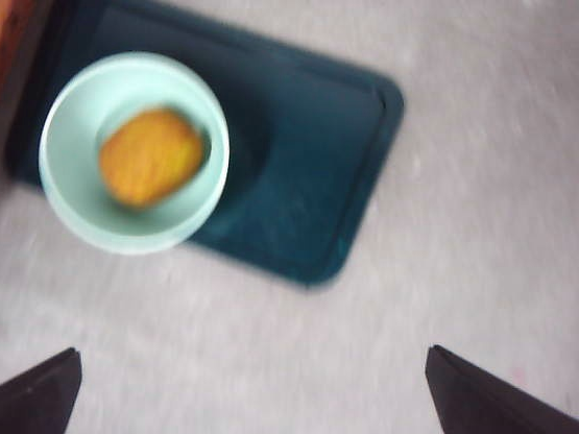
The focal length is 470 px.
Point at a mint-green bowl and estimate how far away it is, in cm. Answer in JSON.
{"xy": [121, 86], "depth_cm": 31.1}
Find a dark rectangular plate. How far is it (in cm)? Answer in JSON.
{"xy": [313, 120], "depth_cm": 33.9}
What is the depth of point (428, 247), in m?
0.337
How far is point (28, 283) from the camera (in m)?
0.364
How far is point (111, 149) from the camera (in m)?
0.317
